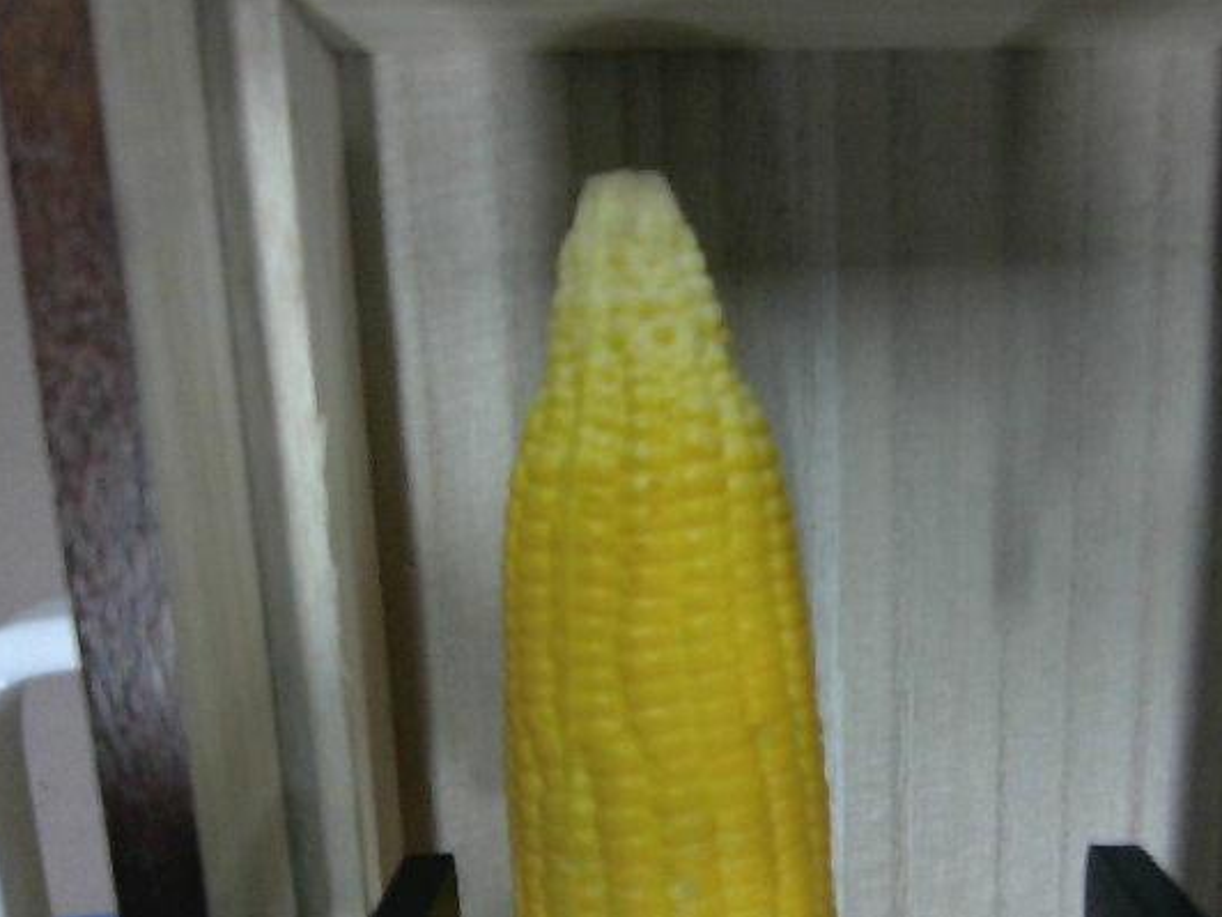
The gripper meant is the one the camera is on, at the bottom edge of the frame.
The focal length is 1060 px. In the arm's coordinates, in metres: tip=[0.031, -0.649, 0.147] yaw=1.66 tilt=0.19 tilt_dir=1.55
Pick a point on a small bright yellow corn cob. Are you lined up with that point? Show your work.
Small bright yellow corn cob: at (667, 796)
Going straight down, the gripper lands at: (764, 878)
Offset right in the image: about -0.017 m
Offset up in the image: about 0.023 m
Image right, in the arm's axes = (cos(yaw), sin(yaw)) = (cos(1.66), sin(1.66)) = (-0.089, 0.996)
Image up, in the arm's axes = (-sin(yaw), cos(yaw)) = (-0.996, -0.089)
Move = offset right * image right + offset up * image up = -0.017 * (-0.089, 0.996) + 0.023 * (-0.996, -0.089) = (-0.021, -0.019) m
Target = tip + move = (0.031, -0.649) + (-0.021, -0.019) = (0.010, -0.668) m
Length of the move = sqrt((-0.021)^2 + (-0.019)^2) = 0.028 m
Lined up (within 0.02 m)? 0.028 >= 0.02, so no
